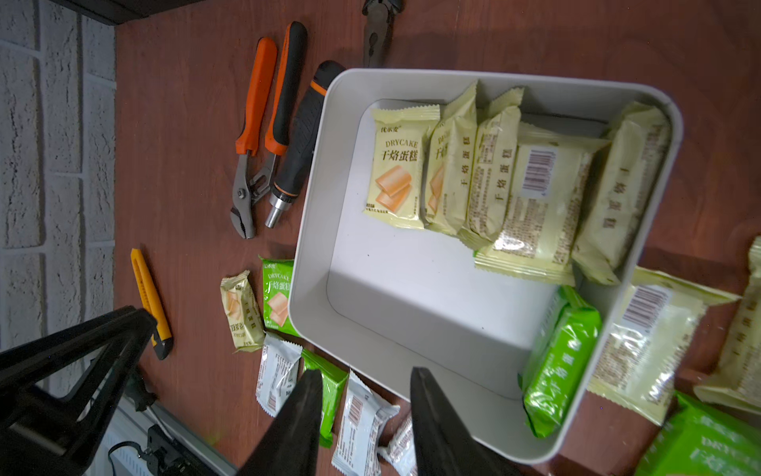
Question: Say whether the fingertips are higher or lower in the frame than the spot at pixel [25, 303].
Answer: lower

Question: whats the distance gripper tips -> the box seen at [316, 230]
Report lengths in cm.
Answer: approximately 14.7cm

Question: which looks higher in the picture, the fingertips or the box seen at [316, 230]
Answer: the box seen at [316, 230]

